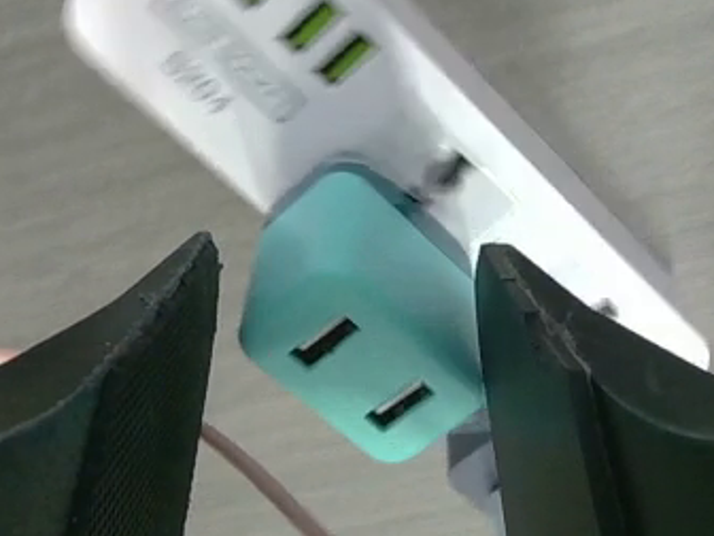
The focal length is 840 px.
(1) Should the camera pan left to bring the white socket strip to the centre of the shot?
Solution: Yes.
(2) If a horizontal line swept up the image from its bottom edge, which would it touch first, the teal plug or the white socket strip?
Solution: The teal plug.
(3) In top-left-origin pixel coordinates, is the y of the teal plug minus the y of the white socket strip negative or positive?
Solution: Positive.
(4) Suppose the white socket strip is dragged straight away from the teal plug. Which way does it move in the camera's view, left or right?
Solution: Left.
